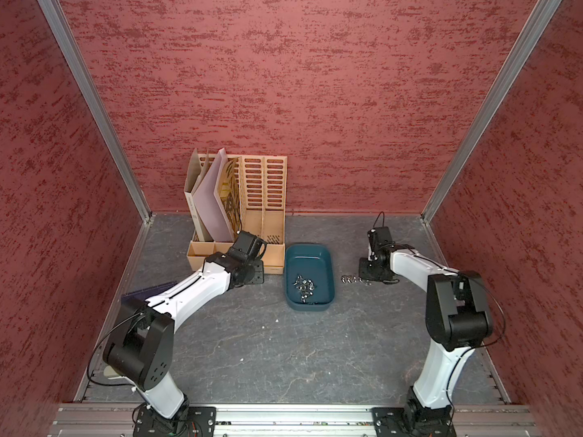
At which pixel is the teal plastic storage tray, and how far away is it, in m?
(309, 268), 1.045 m
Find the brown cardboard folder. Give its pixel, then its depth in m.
(197, 165), 1.054 m
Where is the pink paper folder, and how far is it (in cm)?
(219, 226), 104.1 cm
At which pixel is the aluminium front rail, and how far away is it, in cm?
(494, 423), 77.6 cm
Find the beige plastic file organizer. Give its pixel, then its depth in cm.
(263, 177), 111.4 cm
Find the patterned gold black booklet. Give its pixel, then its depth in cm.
(231, 185), 107.0 cm
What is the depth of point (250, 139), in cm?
99.9
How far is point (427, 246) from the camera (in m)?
1.153
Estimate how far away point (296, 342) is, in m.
0.897
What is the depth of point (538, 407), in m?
0.756
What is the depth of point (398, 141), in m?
1.010
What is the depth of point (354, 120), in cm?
94.9
